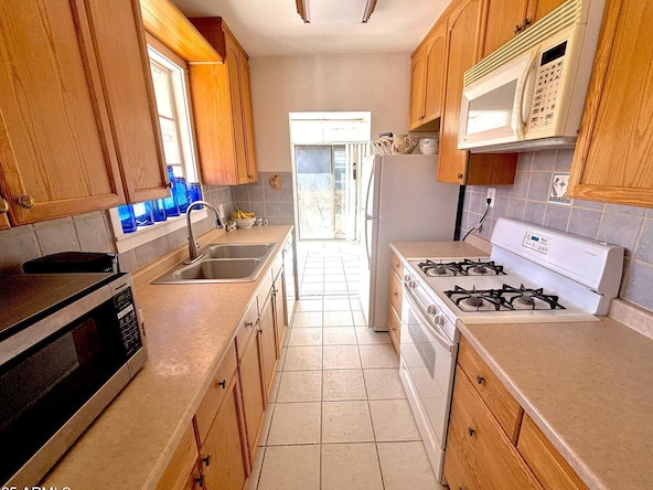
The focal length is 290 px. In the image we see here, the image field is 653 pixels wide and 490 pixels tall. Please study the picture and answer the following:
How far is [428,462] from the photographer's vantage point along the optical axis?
143 cm

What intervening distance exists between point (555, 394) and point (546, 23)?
1.16m

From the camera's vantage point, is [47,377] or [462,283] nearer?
[47,377]

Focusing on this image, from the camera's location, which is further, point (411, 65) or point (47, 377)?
point (411, 65)

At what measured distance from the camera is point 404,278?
5.99 ft

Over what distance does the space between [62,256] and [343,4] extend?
6.40ft

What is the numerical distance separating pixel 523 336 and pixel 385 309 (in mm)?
1594

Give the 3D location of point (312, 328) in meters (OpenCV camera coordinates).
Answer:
(-0.12, 0.78, 2.65)

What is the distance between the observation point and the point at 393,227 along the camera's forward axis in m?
2.31

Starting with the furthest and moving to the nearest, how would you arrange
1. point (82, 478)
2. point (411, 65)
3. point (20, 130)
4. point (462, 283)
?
point (411, 65) > point (462, 283) > point (20, 130) > point (82, 478)

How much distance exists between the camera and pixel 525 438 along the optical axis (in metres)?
0.74

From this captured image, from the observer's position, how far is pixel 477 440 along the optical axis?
992 mm

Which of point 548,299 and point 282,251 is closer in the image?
point 548,299

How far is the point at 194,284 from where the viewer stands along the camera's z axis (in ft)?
4.87

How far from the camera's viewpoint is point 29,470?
51 centimetres

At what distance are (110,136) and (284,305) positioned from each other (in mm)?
1745

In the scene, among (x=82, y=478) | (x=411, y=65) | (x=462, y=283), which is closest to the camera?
(x=82, y=478)

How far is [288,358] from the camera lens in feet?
7.39

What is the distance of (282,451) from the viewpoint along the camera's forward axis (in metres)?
1.52

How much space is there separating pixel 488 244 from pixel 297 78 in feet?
7.65

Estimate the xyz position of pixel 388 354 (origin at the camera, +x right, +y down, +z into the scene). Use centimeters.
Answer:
(50, 88, 226)

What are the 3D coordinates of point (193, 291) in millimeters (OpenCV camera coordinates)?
(-632, 227, 1393)

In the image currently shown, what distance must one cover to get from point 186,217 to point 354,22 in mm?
1743
